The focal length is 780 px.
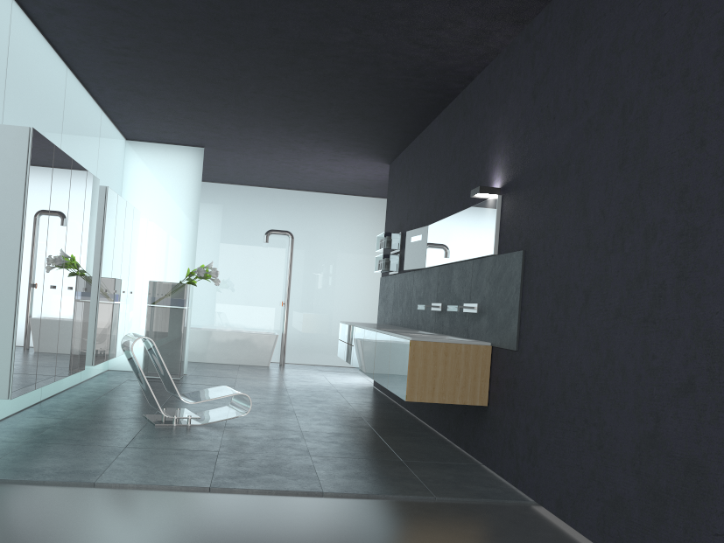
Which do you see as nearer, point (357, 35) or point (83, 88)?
point (357, 35)

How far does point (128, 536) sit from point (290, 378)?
369 inches

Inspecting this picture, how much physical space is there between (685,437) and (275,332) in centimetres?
1349

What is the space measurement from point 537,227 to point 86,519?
12.3 ft

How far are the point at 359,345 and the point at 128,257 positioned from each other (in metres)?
3.90

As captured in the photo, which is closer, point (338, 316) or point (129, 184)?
point (129, 184)

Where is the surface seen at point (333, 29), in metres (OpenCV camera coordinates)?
(-0.25, -2.18, 7.05)

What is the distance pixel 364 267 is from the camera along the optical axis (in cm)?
1708

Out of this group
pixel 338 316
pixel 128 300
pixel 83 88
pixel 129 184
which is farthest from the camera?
pixel 338 316

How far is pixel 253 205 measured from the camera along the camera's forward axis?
16.8 meters

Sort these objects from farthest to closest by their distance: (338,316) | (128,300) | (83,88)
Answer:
1. (338,316)
2. (128,300)
3. (83,88)

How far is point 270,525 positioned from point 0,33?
4765mm

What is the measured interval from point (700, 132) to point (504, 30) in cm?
328

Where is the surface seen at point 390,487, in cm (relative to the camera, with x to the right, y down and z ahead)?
(21, 159, 567)

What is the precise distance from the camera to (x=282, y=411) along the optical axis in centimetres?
926

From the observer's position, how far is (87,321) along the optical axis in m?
8.91

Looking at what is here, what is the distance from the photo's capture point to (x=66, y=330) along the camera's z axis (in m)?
7.93

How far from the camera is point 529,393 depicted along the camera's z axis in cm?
584

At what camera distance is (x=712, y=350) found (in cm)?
357

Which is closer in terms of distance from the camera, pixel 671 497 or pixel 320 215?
pixel 671 497

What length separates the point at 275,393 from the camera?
433 inches

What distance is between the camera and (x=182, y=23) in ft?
23.5

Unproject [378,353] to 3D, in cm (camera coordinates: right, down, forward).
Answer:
(18, 88, 830)
